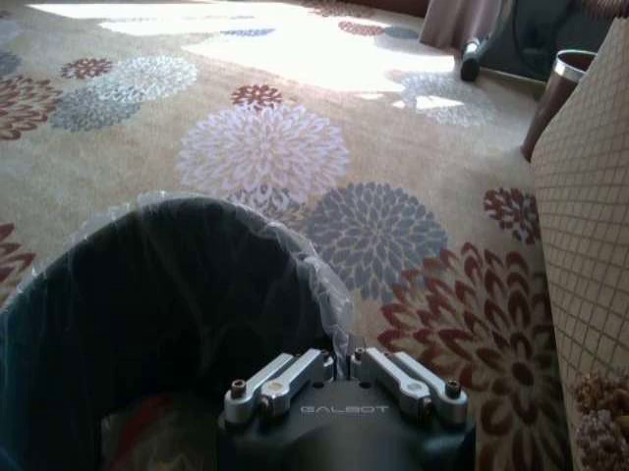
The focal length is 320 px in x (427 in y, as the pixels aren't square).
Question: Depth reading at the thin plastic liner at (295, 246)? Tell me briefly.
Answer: I'd estimate 22.6 centimeters.

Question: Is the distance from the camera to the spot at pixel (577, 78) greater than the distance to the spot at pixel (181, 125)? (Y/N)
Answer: N

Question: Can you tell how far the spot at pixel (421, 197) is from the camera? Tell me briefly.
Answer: 95.8 centimeters.

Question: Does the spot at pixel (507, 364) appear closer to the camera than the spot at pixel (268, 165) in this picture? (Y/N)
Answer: Y

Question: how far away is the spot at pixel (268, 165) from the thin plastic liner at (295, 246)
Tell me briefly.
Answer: Approximately 82.7 centimeters.

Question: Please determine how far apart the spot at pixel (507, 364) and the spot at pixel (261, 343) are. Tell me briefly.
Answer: Around 58.2 centimeters, point to point.

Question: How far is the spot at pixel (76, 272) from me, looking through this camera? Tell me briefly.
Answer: Estimated at 21.0 centimeters.

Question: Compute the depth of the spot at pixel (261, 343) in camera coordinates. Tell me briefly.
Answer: It's roughly 24.1 centimeters from the lens.

